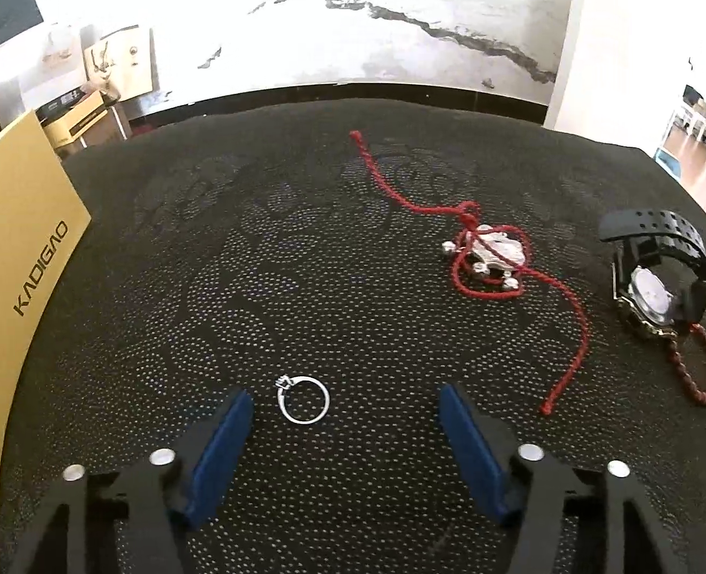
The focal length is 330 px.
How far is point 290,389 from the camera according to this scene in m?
0.123

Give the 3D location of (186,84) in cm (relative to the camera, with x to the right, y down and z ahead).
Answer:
(-75.6, -95.4, 116.5)

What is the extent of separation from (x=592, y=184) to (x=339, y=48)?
1294mm

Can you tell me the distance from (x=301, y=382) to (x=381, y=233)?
90 mm

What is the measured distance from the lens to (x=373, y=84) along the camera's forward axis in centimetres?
123.7

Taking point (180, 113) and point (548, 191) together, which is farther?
point (180, 113)

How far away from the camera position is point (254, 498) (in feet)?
0.317

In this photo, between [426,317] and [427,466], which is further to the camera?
[426,317]

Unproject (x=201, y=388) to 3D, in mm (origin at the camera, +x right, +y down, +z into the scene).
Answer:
(-63, 42, 123)

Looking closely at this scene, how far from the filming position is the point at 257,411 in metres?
0.117

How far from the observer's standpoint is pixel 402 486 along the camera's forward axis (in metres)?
0.100

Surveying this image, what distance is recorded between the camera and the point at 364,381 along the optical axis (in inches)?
4.92

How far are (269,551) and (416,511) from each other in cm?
5.4

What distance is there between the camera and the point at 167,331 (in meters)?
0.139

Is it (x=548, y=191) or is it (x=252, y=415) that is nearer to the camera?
(x=252, y=415)

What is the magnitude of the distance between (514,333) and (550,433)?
0.049 m

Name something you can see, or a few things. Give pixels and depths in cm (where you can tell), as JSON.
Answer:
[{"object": "dark dotted cloth", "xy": [341, 548], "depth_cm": 8.6}, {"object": "small silver ring", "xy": [304, 400]}, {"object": "silver charm", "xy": [486, 256], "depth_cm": 15.5}]

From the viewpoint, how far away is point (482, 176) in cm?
21.0
